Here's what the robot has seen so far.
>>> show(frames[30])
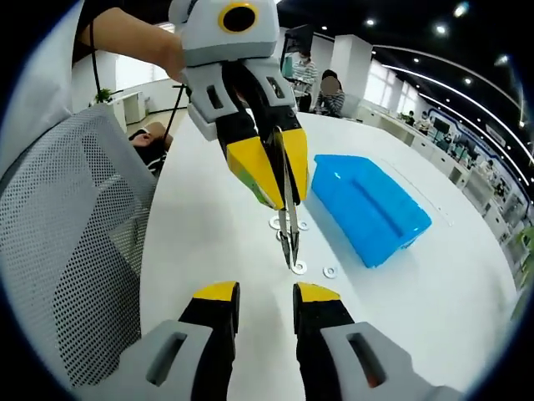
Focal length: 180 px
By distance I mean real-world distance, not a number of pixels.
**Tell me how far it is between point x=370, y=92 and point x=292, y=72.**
4011 mm

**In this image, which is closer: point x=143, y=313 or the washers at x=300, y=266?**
point x=143, y=313

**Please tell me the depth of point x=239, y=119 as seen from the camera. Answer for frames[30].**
101 mm

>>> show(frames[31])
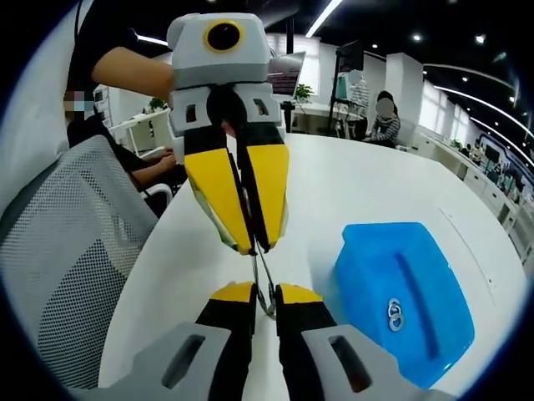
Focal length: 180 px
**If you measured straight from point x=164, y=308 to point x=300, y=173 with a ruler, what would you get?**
320 mm

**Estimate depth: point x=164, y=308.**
123 mm

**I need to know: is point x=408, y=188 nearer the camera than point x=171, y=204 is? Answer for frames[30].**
no

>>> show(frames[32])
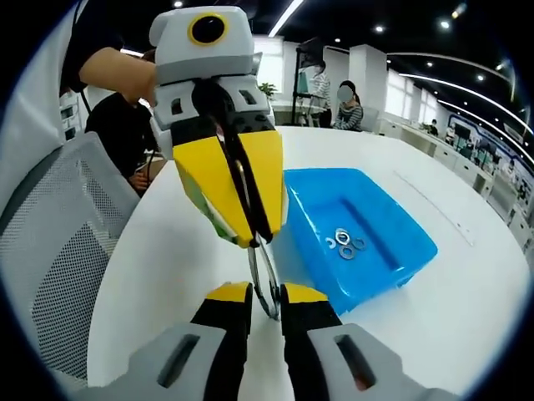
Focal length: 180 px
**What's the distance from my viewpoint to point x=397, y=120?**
3642 mm

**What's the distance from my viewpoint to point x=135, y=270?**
139 mm

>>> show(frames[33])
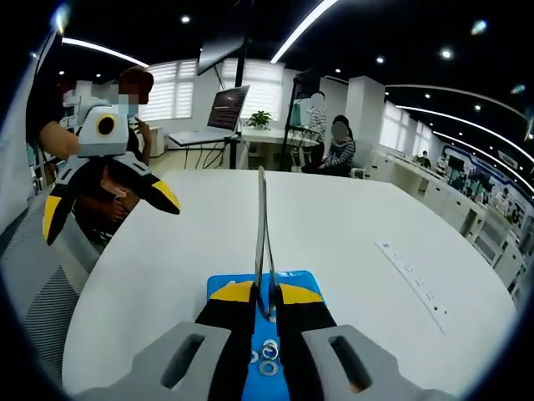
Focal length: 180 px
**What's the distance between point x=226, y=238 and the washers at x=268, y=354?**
214 mm

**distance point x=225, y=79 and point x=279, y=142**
2916 mm

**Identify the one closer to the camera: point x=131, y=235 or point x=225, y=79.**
point x=131, y=235

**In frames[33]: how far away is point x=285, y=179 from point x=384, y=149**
4989 mm

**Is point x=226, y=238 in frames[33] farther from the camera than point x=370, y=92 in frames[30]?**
no

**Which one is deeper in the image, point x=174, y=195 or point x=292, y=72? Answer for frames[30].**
point x=292, y=72

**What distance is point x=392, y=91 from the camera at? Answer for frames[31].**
2630 mm

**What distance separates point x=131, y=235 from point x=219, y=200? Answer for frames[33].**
233 mm

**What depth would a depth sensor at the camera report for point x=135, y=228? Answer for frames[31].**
195 mm

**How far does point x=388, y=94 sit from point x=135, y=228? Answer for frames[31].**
2293 mm

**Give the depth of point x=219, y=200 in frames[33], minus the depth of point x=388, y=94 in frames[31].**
-905 mm

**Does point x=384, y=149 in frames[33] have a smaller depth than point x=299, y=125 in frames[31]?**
no

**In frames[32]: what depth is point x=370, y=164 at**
391 mm

